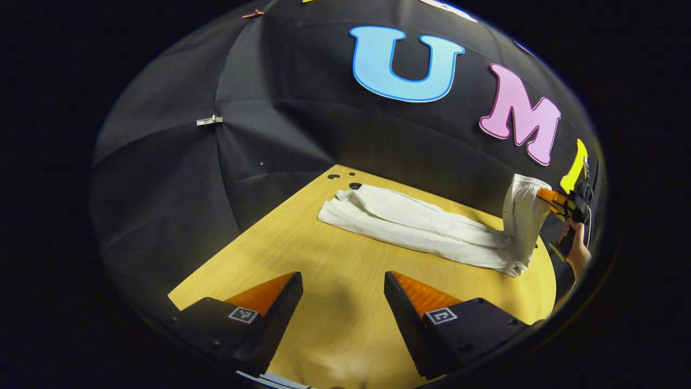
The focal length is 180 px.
Q: i need the depth for the white trousers at [415, 224]
A: 436 mm.
Q: Any idea how far the bare wooden bench at [302, 254] is from the white trousers at [415, 224]?
A: 304 mm.
Q: Pick the nearer of the point at [333, 82] and the bare wooden bench at [302, 254].
A: The bare wooden bench at [302, 254].
Q: farther from camera: the point at [221, 188] than the point at [223, 94]? (Y/N)
A: Y.
Q: Of the point at [229, 303] and the point at [299, 253], which has the smaller depth?
A: The point at [229, 303].
Q: Which is farther away in this picture, the point at [232, 272] or the point at [336, 173]?
A: The point at [336, 173].
